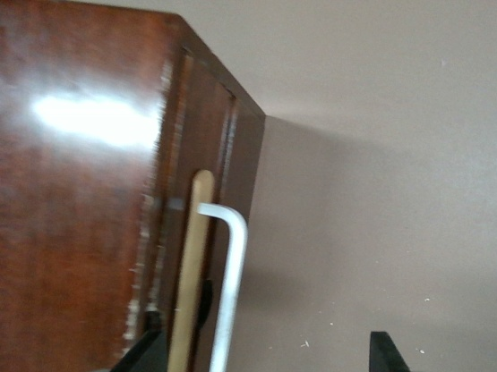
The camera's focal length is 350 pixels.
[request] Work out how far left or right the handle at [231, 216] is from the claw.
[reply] 1.0 inches left
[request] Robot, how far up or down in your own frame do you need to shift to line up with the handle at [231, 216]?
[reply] 2.3 inches up
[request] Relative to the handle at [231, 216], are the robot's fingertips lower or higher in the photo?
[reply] lower
